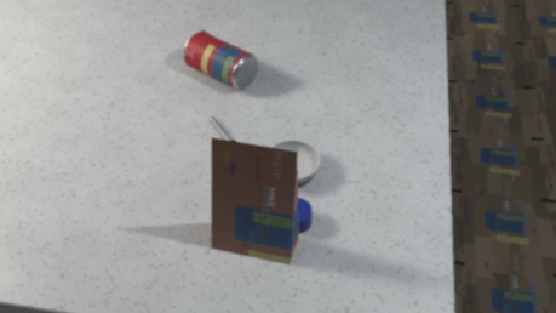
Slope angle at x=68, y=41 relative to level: 0 degrees
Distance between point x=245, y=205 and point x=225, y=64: 33cm
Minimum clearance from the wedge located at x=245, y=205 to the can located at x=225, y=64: 27cm
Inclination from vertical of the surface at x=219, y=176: 16 degrees
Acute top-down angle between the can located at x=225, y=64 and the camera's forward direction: 50 degrees
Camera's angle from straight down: 45 degrees
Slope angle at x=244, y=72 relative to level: 89 degrees
